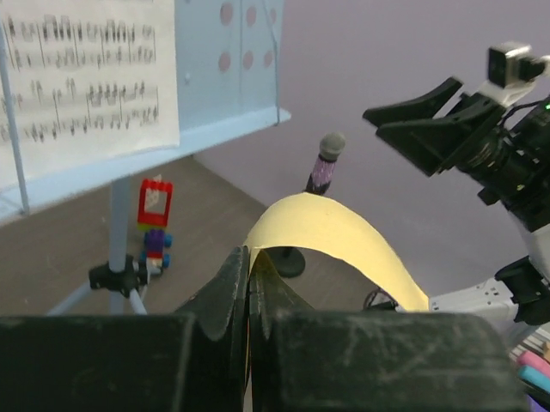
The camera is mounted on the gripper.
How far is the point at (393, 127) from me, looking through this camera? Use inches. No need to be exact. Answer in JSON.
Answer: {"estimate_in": 16}
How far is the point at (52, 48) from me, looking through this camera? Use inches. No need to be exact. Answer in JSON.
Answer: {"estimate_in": 8}
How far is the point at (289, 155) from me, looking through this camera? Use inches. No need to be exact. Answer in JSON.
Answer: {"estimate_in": 40}
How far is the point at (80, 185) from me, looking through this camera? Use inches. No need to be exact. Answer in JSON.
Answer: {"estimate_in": 9}
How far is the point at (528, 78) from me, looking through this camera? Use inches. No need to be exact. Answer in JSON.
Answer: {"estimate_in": 16}
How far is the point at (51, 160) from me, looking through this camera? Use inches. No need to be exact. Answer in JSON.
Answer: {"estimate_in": 9}
